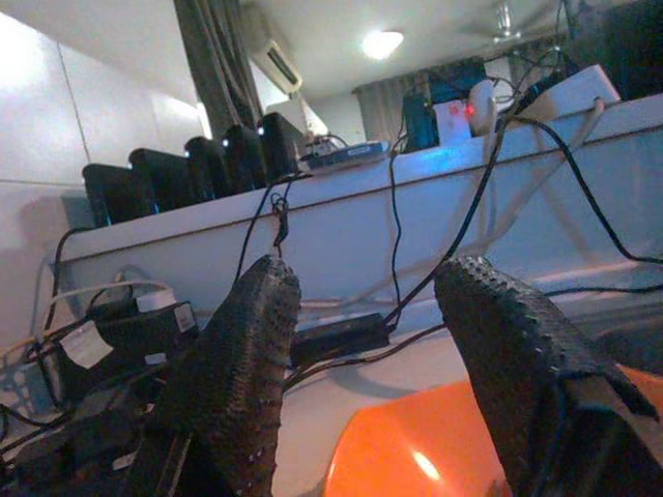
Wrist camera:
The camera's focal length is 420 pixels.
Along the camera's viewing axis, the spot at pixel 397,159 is 546 mm out.
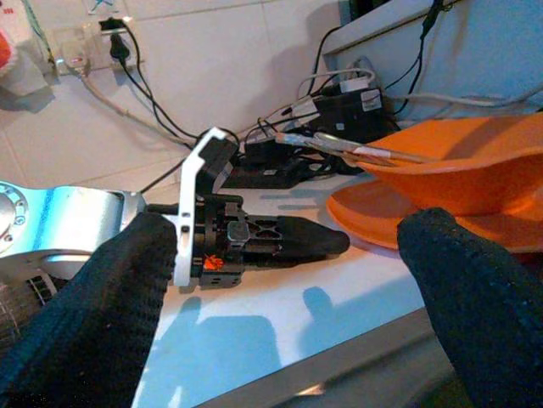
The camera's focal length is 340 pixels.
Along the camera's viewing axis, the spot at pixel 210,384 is 171 mm out.
